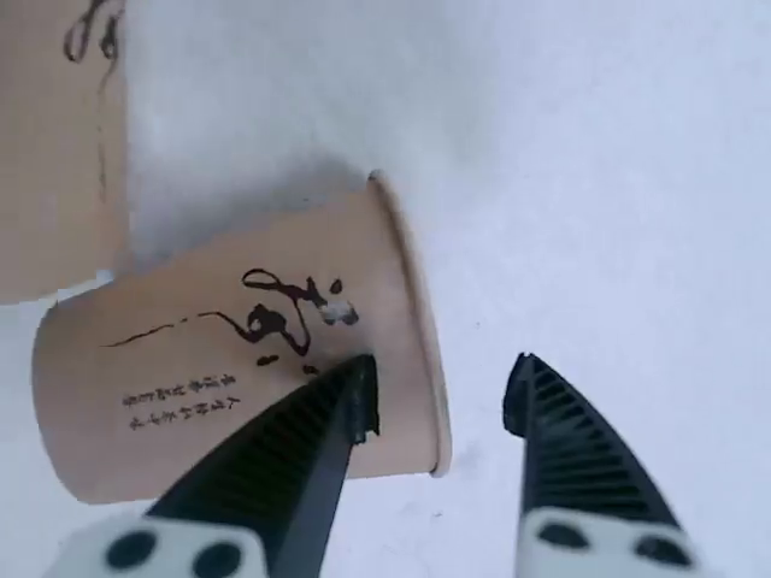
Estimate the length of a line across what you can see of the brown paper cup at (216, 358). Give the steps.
Real span ≈ 9.8 cm
Endpoints: (33, 390), (431, 321)
Apparent span = √((431 − 33)² + (390 − 321)²) = 404 px
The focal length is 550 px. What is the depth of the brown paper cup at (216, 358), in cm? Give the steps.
Distance = focal length × real span ÷ apparent span = 550 × 9.8 ÷ 404 = 13.3 cm
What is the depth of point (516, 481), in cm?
21.4
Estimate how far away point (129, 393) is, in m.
0.13
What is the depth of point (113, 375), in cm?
13.1
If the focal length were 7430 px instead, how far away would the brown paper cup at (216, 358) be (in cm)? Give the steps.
Distance = focal length × real span ÷ apparent span = 7430 × 9.8 ÷ 404 = 180.2 cm
